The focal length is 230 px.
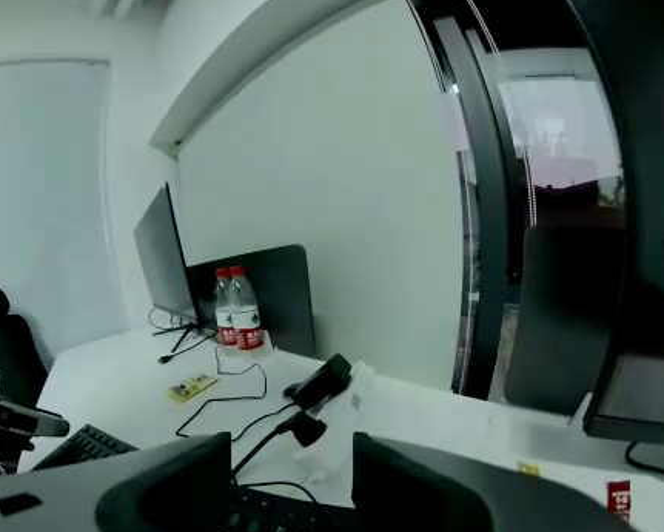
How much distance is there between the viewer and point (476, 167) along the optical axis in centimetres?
51.4

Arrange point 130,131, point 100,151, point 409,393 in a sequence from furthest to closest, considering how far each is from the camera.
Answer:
1. point 130,131
2. point 100,151
3. point 409,393

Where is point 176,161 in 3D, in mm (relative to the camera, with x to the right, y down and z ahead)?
(-829, -628, 1114)

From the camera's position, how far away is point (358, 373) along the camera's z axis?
319 mm

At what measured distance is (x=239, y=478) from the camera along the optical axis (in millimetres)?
169

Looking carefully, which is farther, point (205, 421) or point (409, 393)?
point (409, 393)

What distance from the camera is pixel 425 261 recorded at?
51.9 centimetres

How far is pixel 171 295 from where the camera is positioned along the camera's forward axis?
1.958 feet

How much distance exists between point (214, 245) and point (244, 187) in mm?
312

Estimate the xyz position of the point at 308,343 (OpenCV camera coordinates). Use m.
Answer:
(-0.046, 0.160, 0.465)

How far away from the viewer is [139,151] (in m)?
0.963

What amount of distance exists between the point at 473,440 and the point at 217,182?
1100 mm

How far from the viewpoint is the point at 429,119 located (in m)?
0.487

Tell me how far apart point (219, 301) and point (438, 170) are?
56.9 cm

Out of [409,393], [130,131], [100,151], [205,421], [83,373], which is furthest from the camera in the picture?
[130,131]

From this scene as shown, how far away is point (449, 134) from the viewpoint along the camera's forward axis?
472mm

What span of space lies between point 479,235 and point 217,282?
2.029 ft

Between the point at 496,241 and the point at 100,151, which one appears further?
the point at 100,151

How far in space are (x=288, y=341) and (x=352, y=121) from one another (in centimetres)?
56.7

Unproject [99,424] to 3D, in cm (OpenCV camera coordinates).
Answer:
(-39.0, 25.0, 21.2)

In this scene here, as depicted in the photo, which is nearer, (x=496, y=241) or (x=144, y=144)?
(x=496, y=241)

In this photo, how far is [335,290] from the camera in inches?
25.50

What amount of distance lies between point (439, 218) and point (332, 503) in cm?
52.5
